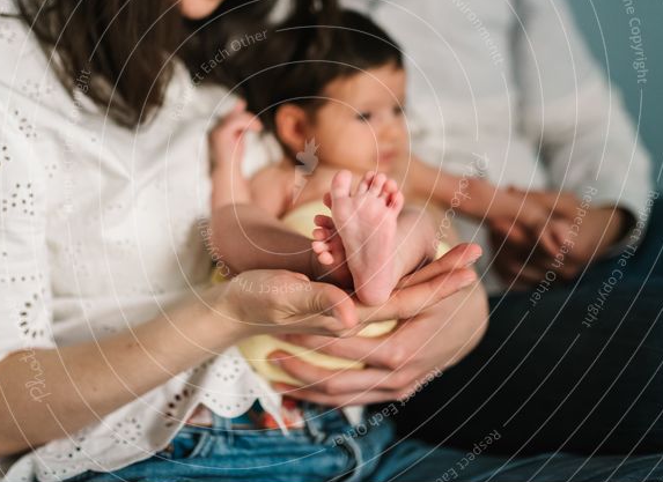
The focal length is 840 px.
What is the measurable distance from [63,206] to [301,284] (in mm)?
182

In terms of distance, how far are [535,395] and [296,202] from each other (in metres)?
0.24

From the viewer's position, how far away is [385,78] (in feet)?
2.12

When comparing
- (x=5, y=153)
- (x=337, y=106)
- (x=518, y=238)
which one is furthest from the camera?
(x=518, y=238)

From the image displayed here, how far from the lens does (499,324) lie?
0.71 m

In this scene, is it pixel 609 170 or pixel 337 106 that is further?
pixel 609 170

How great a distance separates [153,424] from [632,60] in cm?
50

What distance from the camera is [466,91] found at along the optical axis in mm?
753

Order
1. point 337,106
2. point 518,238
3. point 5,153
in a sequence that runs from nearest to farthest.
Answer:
1. point 5,153
2. point 337,106
3. point 518,238

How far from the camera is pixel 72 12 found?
0.56 meters

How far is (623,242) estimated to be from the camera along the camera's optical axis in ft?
2.52

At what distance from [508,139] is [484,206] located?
0.23ft

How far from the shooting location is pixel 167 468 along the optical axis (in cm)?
57

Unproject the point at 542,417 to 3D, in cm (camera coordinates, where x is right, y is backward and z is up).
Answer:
(16, -66, -14)

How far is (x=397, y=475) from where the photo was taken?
61cm

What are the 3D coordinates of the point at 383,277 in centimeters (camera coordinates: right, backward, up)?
(3, -52, -2)

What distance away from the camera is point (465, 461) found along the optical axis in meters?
0.62

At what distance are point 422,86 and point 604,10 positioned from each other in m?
0.17

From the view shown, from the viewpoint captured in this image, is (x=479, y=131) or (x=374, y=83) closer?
(x=374, y=83)

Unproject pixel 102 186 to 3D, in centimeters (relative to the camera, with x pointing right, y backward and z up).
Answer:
(-16, -59, 4)

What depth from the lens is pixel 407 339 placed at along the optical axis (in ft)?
1.98

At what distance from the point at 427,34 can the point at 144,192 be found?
30 centimetres

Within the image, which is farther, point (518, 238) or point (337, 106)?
point (518, 238)
